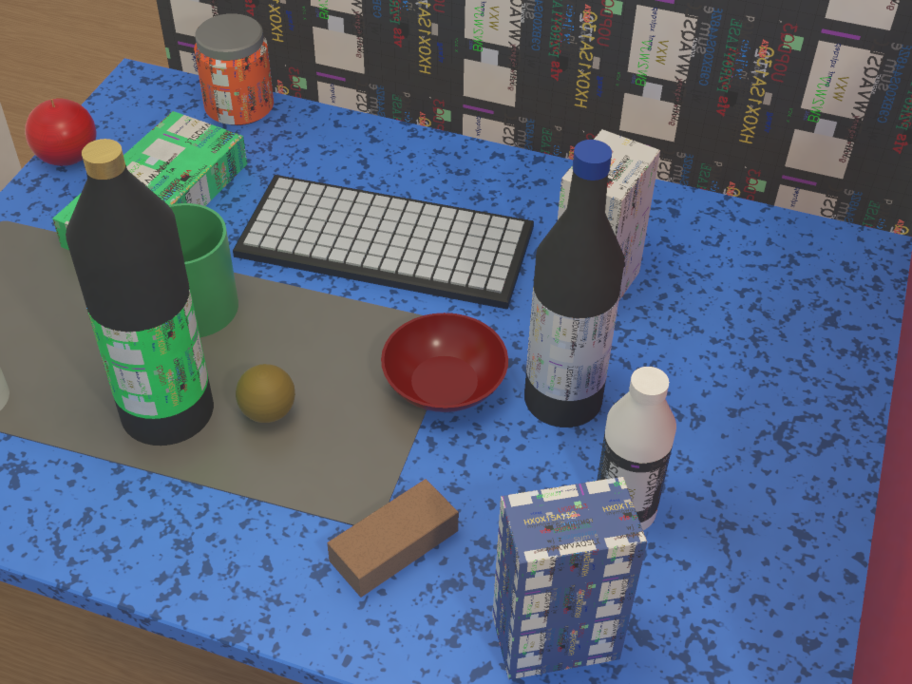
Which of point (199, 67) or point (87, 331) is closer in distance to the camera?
point (87, 331)

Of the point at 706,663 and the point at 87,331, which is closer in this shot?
the point at 706,663

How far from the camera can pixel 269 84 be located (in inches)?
57.20

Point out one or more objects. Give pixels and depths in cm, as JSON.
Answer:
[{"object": "bottle", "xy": [139, 301], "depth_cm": 99.6}]

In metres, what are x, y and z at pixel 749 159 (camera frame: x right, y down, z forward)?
(0.355, -0.222, 1.479)

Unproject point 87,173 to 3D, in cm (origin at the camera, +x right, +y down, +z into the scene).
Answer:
(-28.3, -13.0, 93.9)

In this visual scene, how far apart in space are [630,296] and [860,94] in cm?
36.7

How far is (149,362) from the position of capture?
41.32 inches

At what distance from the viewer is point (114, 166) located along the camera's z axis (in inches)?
36.70

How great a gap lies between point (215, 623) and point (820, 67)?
2.901 ft

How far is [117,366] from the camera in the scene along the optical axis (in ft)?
3.47

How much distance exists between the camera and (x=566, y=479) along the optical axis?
1.12 meters

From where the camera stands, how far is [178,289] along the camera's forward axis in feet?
3.35

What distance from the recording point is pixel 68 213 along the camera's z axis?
1.29 m

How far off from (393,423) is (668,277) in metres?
0.35

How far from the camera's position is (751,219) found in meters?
1.36

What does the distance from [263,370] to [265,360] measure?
83mm

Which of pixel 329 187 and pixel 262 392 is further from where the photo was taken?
pixel 329 187
